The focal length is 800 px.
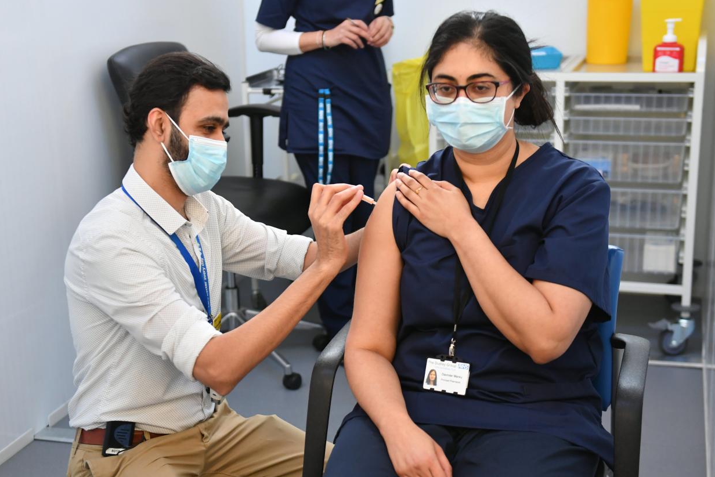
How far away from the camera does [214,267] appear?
1745mm

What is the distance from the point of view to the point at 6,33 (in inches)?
88.1

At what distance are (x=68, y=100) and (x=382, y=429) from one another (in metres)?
1.64

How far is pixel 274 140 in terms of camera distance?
413 cm

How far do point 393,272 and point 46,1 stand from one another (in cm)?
150

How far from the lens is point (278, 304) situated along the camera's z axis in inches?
60.1

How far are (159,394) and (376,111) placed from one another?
1.57 metres

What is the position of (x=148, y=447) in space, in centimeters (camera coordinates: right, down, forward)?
(-41, 41, 157)

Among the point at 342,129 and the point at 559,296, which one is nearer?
the point at 559,296

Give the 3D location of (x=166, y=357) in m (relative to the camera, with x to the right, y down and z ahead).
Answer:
(-0.36, 0.22, 1.51)

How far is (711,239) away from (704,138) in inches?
24.2

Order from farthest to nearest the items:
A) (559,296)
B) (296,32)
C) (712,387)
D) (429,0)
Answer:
(429,0) > (296,32) > (712,387) > (559,296)

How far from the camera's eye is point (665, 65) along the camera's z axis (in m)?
2.93

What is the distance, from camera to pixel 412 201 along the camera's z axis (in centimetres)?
156

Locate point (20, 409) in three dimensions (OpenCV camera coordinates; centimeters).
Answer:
(-102, 52, 243)

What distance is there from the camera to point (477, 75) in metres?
1.54

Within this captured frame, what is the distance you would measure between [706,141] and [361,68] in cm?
160

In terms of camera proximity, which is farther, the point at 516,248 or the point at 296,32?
the point at 296,32

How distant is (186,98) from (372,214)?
44 cm

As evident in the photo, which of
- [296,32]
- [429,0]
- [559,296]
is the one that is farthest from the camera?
[429,0]

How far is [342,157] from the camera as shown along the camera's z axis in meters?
2.88

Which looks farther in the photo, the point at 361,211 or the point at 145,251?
the point at 361,211

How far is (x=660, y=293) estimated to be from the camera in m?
3.42
